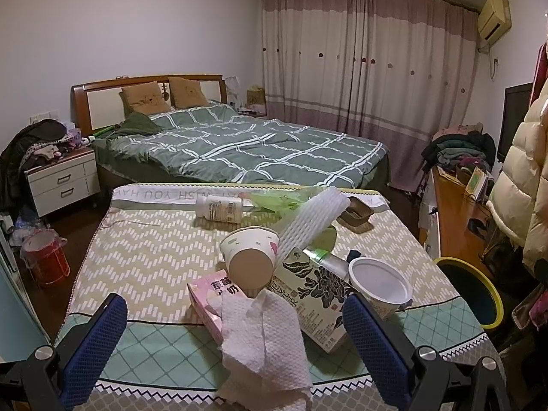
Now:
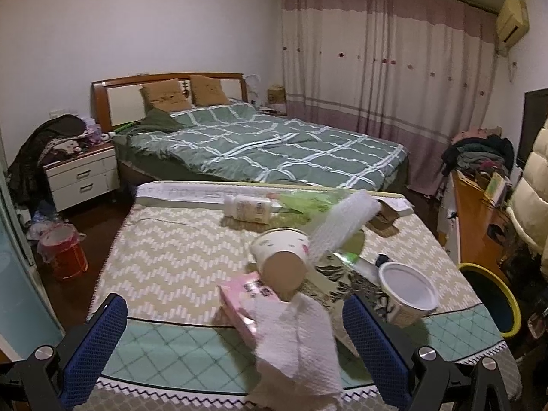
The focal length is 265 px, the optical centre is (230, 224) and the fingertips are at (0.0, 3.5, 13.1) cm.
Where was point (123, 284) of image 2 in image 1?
[98, 286]
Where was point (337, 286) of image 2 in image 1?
[304, 282]
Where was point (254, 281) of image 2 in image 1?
[222, 278]
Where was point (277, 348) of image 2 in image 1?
[242, 344]
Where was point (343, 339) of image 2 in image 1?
[313, 335]
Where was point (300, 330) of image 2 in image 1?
[266, 326]
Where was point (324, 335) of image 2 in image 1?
[291, 330]
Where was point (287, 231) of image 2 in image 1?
[256, 229]
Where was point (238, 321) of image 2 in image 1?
[206, 319]
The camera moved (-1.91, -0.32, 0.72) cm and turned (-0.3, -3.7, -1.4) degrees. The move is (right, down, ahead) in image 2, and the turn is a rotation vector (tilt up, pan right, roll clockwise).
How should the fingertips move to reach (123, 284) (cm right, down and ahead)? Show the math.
Same point in image 1: (98, 286)
Lens distortion: too large to triangulate
Depth by eye ≈ 34.1 cm
Right of the camera ≈ -14.8 cm
Down from the camera ≈ 8.4 cm
From the fingertips = (right, down, depth) - fingertips = (-14.8, 8.4, 34.1) - (0.0, 3.5, 13.1) = (-14.8, 4.9, 21.0) cm
Would the fingertips close on that exact spot? no
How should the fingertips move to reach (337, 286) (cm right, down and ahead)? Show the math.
Same point in image 1: (304, 282)
Lens distortion: too large to triangulate
Depth by eye ≈ 28.1 cm
Right of the camera ≈ 12.3 cm
Down from the camera ≈ 7.1 cm
From the fingertips = (right, down, depth) - fingertips = (12.3, 7.1, 28.1) - (0.0, 3.5, 13.1) = (12.3, 3.6, 15.0) cm
Would the fingertips close on that exact spot? no
